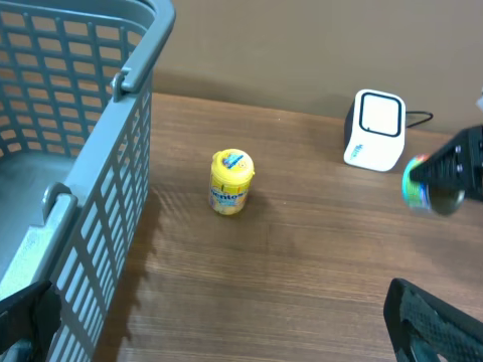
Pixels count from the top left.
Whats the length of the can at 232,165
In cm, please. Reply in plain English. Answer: Roughly 9.9 cm.
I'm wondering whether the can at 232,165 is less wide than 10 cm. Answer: Yes.
